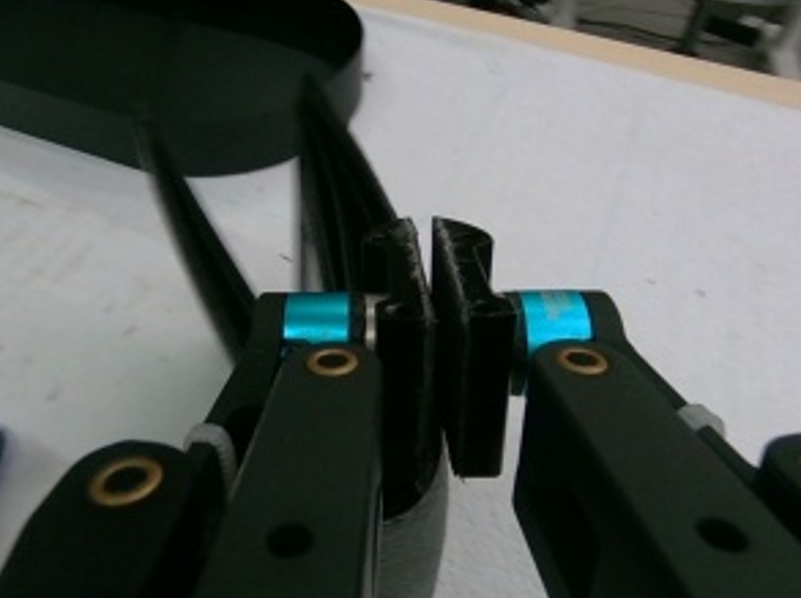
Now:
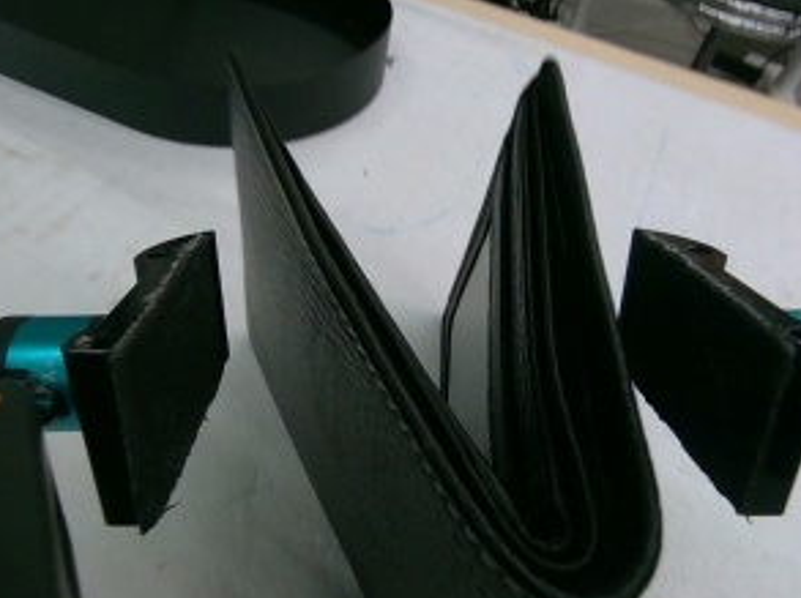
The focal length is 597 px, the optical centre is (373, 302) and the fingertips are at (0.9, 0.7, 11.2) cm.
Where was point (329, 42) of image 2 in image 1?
[309, 64]
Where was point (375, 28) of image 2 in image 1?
[349, 48]
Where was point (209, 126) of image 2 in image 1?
[204, 159]
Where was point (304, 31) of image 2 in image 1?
[285, 56]
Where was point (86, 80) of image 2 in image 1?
[86, 128]
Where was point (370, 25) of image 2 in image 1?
[346, 45]
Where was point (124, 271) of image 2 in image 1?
[135, 302]
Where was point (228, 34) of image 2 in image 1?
[216, 67]
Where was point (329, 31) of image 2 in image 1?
[309, 54]
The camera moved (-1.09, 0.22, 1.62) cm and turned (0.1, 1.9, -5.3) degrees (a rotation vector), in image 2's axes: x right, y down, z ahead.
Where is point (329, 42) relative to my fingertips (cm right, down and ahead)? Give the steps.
In image 1: (309, 64)
Lens distortion: small
With the camera's turn undone = (309, 64) rotated by (-0.1, -1.9, 5.3) degrees = (311, 59)
Parallax in x = 311 - 329 = -18 px
Pixels from centre = 311 - 373 = -62 px
Depth = (focal length · move right - pixels from centre · move ahead) / parallax = (597 · (-1.09) - (-62) · 1.62) / (-18) = (-650.73 - (-100.44)) / (-18) = -550.29 / (-18) = 30.6 cm
Right of the camera = (x - centre x) · depth / focal length = (329 - 373) · 30.6 / 597 = -2.3 cm
Down from the camera = (y - centre y) · depth / focal length = (42 - 302) · 30.6 / 597 = -13.3 cm
Offset = (right, down, depth) - fingertips = (-2.3, -13.3, 30.6) - (0.9, 0.7, 11.2) = (-3.2, -14.0, 19.4) cm
If I closed now, would that point be between the fingertips? no
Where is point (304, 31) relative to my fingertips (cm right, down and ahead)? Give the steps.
In image 1: (285, 56)
Lens distortion: small
With the camera's turn undone = (285, 56) rotated by (-0.1, -1.9, 5.3) degrees = (288, 48)
Parallax in y = 48 - 31 = 17 px
Pixels from centre = 48 - 302 = -254 px
Depth = (focal length · move down - pixels from centre · move ahead) / parallax = (597 · 0.22 - (-254) · 1.62) / 17 = (131.34 - (-411.48)) / 17 = 542.82 / 17 = 31.9 cm
Right of the camera = (x - centre x) · depth / focal length = (304 - 373) · 31.9 / 597 = -3.7 cm
Down from the camera = (y - centre y) · depth / focal length = (31 - 302) · 31.9 / 597 = -14.5 cm
Offset = (right, down, depth) - fingertips = (-3.7, -14.5, 31.9) - (0.9, 0.7, 11.2) = (-4.6, -15.2, 20.7) cm
If I closed now, would that point be between the fingertips? no
